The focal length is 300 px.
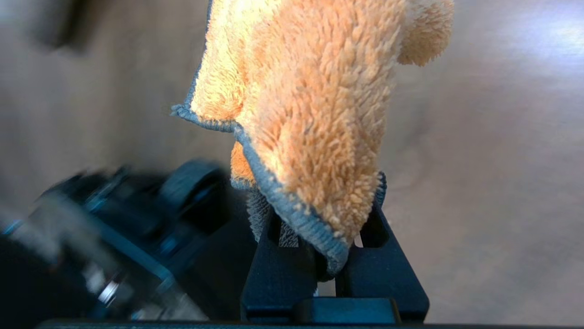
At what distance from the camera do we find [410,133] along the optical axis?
39.1 centimetres

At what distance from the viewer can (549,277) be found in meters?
0.38

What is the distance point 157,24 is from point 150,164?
12.00 inches

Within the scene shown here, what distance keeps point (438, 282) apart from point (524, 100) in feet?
1.00

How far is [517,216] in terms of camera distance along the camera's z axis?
0.37 meters

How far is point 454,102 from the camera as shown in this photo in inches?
13.72

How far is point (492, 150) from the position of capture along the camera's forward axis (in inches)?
13.74

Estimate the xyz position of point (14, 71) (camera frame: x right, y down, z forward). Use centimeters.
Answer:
(-69.9, -23.6, 74.1)

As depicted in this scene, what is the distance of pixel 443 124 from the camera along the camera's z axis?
0.36m

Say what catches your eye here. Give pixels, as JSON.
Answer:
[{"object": "cloth", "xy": [311, 100]}]

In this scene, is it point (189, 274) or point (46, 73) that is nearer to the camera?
point (189, 274)

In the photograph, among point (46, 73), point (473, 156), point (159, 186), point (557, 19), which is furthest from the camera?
point (46, 73)

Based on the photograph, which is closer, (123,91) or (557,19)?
(557,19)

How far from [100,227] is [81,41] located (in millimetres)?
400

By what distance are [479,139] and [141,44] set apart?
559 mm

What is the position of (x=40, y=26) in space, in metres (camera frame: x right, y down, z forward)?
(-0.465, -0.255, 0.543)

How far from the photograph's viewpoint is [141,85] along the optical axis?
0.57 metres

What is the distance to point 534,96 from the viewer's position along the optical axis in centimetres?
30.6
